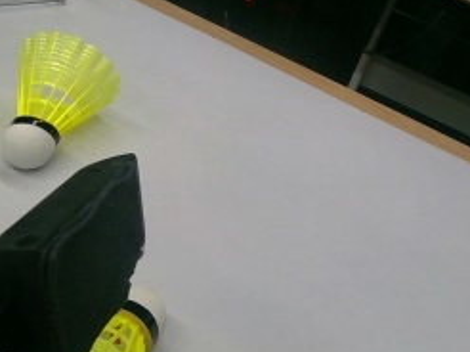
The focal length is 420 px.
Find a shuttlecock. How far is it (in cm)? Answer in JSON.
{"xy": [67, 87], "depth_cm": 25.3}
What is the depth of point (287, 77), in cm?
47.5
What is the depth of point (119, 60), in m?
0.382
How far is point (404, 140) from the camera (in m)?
0.435
